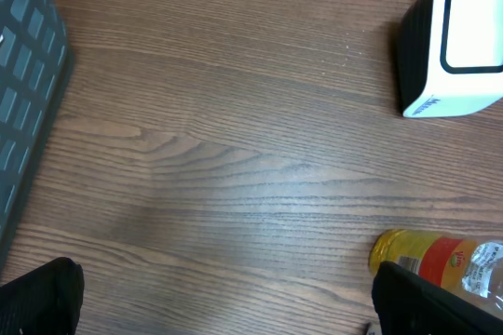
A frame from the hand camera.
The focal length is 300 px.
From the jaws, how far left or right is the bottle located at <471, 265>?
right: 6.5 in
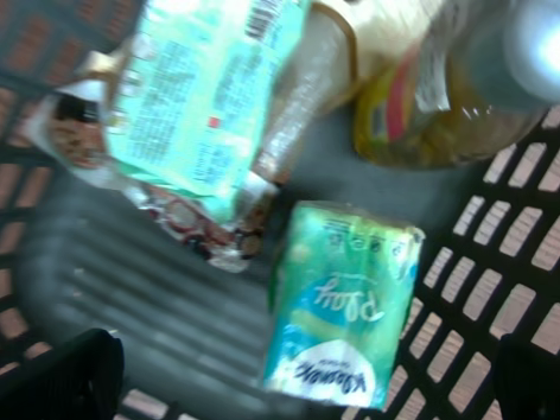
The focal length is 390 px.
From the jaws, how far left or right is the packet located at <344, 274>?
right: 0.7 in
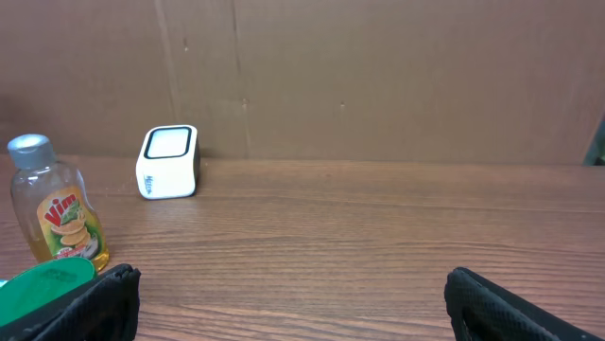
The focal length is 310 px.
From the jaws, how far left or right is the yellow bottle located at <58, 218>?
left: 9.6 in
